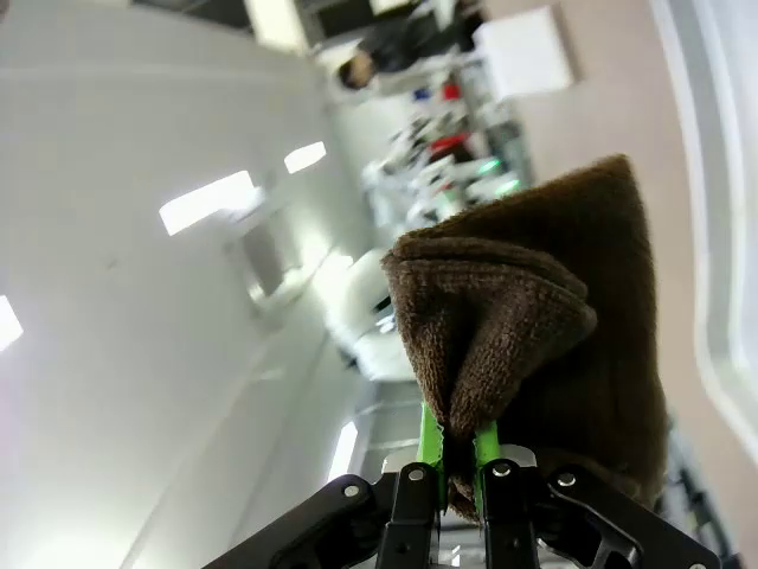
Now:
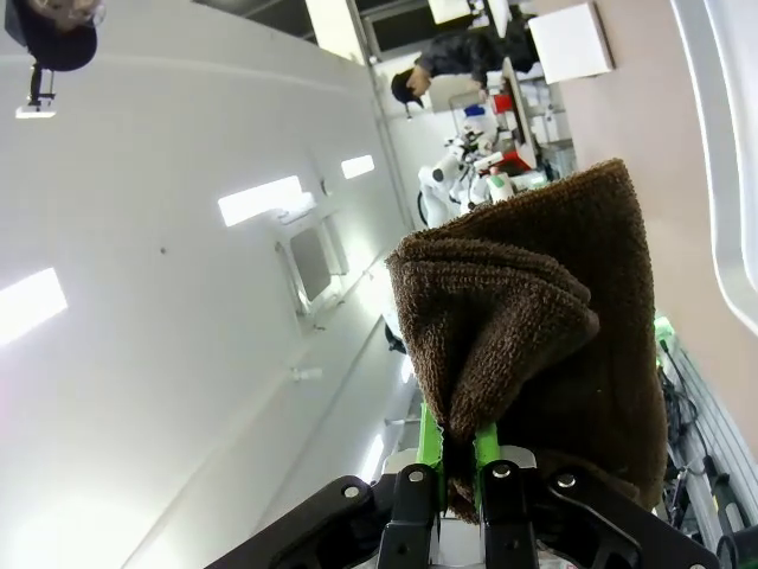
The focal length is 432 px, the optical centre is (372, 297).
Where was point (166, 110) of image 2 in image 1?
[106, 118]
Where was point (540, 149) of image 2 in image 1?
[491, 136]
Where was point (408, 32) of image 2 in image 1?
[353, 16]
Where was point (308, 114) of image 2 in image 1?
[253, 107]
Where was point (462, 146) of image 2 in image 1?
[413, 137]
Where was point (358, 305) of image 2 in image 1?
[314, 298]
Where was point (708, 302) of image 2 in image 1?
[681, 353]
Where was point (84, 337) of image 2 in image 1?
[40, 366]
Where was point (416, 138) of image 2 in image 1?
[363, 124]
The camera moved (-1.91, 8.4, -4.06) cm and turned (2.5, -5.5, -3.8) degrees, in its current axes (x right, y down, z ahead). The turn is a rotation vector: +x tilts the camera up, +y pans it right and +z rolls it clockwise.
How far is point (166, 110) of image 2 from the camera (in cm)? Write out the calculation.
Same point in image 1: (106, 118)
Lens distortion: too large to triangulate
Depth ≈ 200.0 cm
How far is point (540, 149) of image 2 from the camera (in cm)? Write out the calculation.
Same point in image 1: (491, 136)
Lens distortion: too large to triangulate
Depth ≈ 225.8 cm
